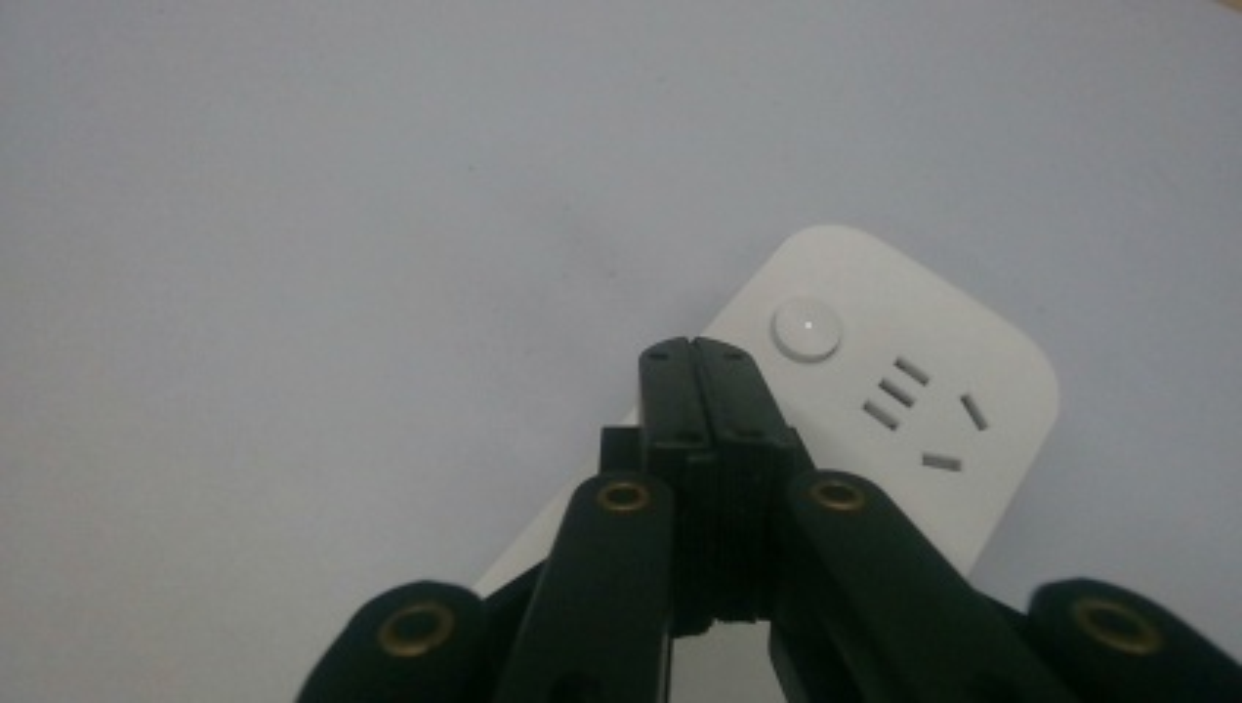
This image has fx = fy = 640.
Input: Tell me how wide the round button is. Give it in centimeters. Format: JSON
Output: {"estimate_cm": 1.5}
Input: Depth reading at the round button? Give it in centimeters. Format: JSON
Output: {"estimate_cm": 13.1}
